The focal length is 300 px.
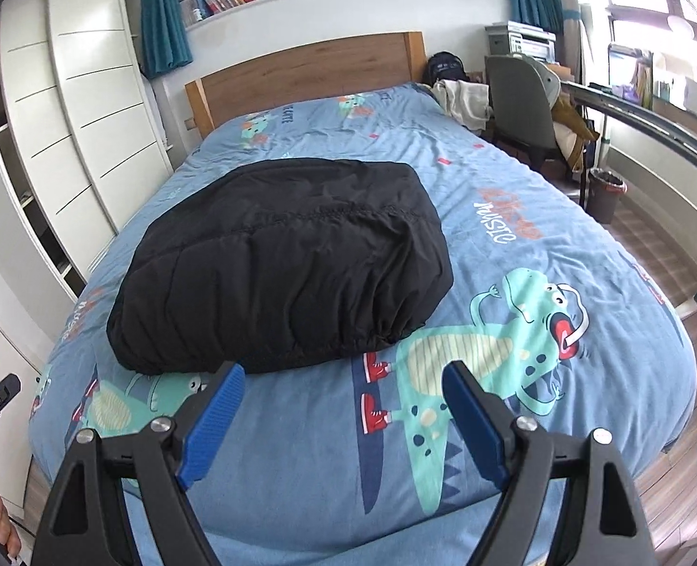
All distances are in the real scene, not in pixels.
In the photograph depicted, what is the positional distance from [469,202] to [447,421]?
0.469 metres

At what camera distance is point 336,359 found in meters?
0.359

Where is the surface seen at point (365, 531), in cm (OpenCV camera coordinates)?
(2.0, 26.2, 23.0)

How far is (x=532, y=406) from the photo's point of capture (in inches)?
10.59

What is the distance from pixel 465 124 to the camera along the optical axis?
1.377 meters

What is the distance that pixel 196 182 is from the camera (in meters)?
1.100

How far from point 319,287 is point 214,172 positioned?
108.7 centimetres

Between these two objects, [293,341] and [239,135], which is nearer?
[293,341]

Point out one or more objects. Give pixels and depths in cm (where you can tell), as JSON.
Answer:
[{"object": "waste bin", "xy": [605, 193]}, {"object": "cover", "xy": [516, 267], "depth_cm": 42.3}, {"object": "grey chair", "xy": [521, 99], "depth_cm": 100.5}]

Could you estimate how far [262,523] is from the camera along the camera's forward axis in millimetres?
236

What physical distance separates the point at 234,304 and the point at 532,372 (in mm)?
362

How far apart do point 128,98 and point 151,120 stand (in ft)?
0.890

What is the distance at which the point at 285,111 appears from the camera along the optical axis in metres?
1.458

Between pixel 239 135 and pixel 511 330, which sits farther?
pixel 239 135

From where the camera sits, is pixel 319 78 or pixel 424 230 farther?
pixel 319 78

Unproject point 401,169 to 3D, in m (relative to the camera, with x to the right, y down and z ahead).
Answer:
(0.091, -0.195, 0.480)

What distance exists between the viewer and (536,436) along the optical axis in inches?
2.43

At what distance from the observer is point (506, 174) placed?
68.7cm
